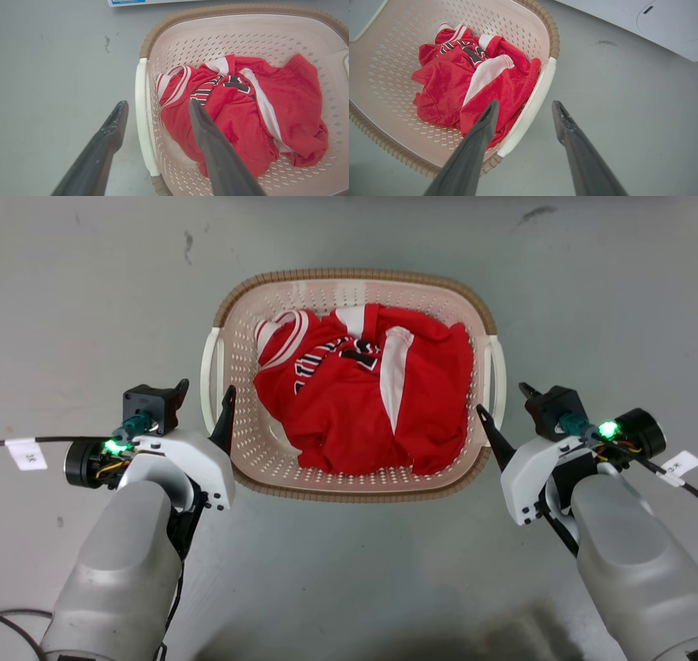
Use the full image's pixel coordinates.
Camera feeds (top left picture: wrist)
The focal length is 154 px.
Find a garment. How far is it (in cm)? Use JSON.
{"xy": [244, 112], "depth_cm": 24.7}
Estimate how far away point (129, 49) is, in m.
0.356
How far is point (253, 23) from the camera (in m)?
0.222
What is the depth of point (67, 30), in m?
0.365
